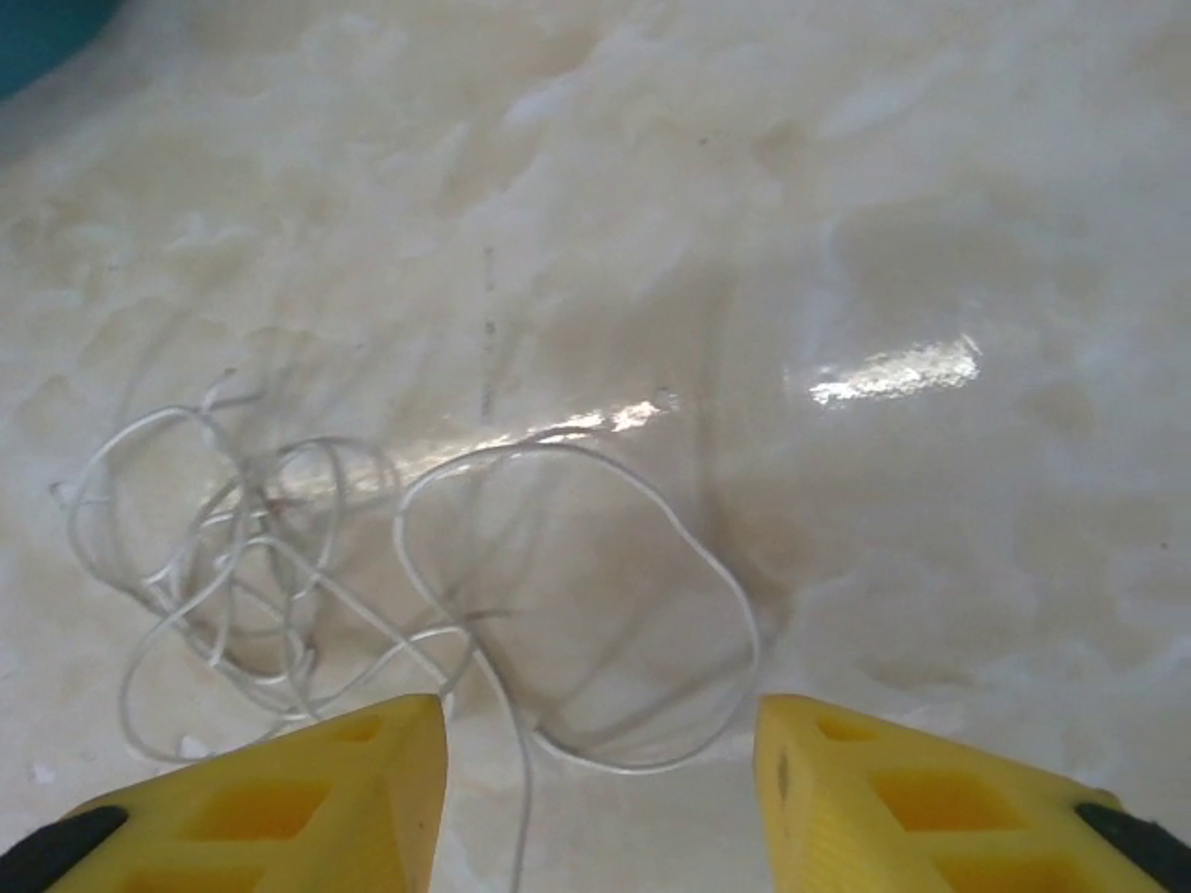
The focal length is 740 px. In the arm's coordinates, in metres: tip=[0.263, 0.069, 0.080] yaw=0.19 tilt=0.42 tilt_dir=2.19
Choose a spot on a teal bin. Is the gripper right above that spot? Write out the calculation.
Teal bin: at (43, 32)
Spot straight below the gripper: (657, 589)
Error right in the image ~ -0.131 m
Error up in the image ~ 0.124 m
Image right, in the arm's axes = (cos(yaw), sin(yaw)) = (cos(0.19), sin(0.19)) = (0.982, 0.189)
Image up, in the arm's axes = (-sin(yaw), cos(yaw)) = (-0.189, 0.982)
Move = error right * image right + error up * image up = -0.131 * (0.982, 0.189) + 0.124 * (-0.189, 0.982) = (-0.152, 0.097) m
Goal = tip + move = (0.263, 0.069) + (-0.152, 0.097) = (0.111, 0.166) m
Length of the move = sqrt((-0.152)**2 + 0.097**2) = 0.180 m
Lined up (within 0.02 m)? 0.180 >= 0.02, so no
